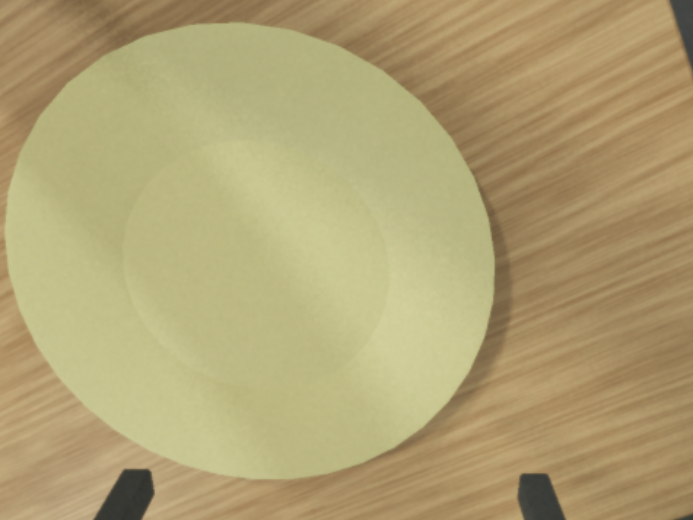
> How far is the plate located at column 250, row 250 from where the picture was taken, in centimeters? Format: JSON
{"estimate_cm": 28.7}
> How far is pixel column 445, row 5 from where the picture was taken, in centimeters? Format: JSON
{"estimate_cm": 24.3}
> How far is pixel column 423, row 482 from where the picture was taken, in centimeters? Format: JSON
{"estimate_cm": 33.6}
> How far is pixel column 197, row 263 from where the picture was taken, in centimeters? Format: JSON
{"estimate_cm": 29.2}
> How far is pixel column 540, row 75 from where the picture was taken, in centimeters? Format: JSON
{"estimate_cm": 25.0}
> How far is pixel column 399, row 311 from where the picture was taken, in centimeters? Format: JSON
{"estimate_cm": 29.0}
